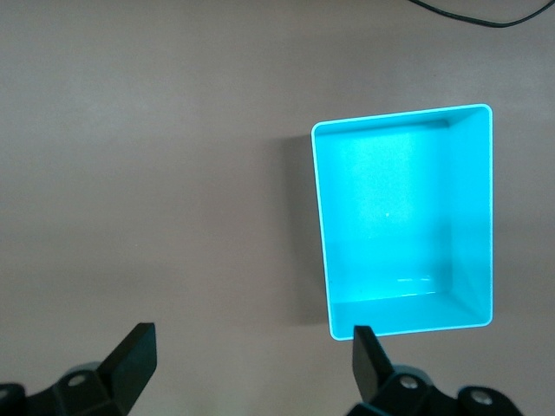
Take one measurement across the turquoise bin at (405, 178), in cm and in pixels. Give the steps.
Real span ≈ 25.1 cm
Edge pixels: (321, 230), (492, 214)
Apparent span = sqrt((492 - 321)^2 + (230 - 214)^2) = 172 px
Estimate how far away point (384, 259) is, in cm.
57.6
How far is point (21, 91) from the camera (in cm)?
54.1
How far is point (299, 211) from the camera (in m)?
0.563
